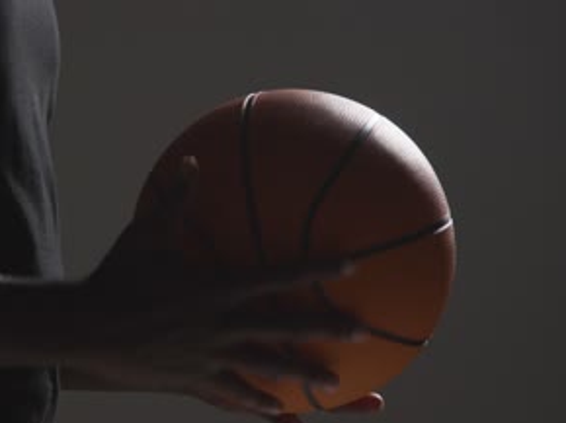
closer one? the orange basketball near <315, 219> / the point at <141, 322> The point at <141, 322>, it seems.
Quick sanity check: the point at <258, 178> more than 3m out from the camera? No.
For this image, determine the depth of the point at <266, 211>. The point at <266, 211> sits about 1.33m away.
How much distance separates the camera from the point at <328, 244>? Roughly 1.31m from the viewpoint.
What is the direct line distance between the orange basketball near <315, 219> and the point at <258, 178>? Somewhere around 0.06m.
